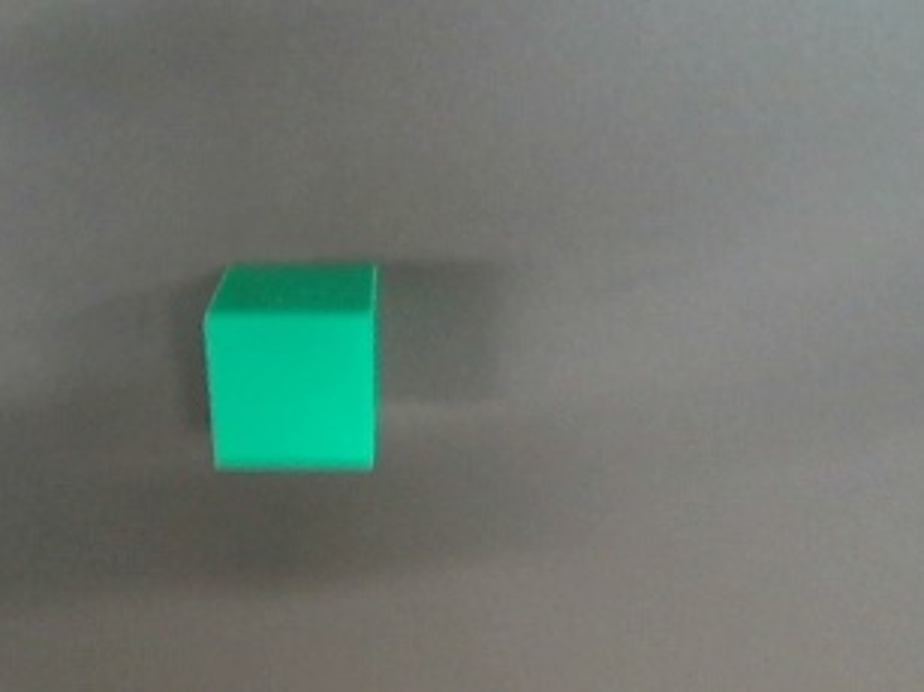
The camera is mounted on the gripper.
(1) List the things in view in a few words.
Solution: Green cube, grey surface
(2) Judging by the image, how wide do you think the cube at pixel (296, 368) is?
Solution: Approximately 3.7 cm.
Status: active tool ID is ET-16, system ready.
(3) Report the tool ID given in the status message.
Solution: ET-16
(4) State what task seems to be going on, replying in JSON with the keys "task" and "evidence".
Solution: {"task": "unclear, possibly approaching a block to pick it up", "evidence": "a lone green block is in view on a grey surface, and no gripper is visible"}
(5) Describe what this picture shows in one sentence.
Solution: A single bright green cube sits on a plain, slightly blurry grey surface, with soft shadows around it.
